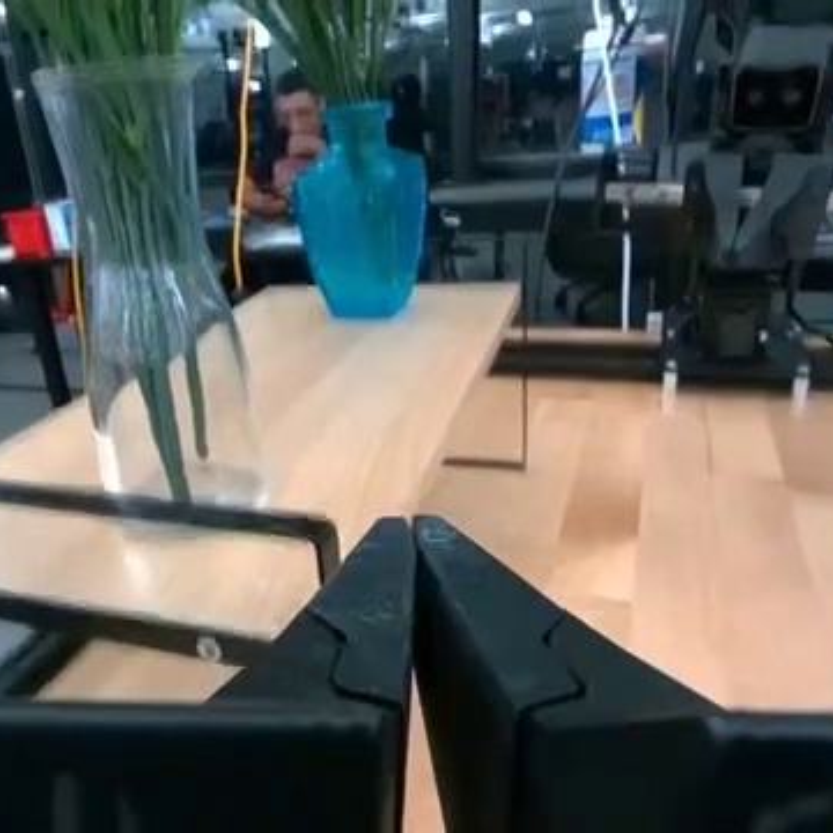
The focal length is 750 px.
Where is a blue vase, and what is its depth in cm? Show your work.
Location: (362, 193)
Opposite edges: (359, 105), (359, 318)
Size in pixels = 318 - 105 = 213 px
Real size ≈ 12.9 cm
Distance from the camera = focal length · real size / size in pixels = 750 · 12.9 / 213 = 45.4 cm
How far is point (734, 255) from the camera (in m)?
0.407
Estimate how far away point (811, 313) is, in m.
0.909
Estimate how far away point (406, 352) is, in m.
0.424
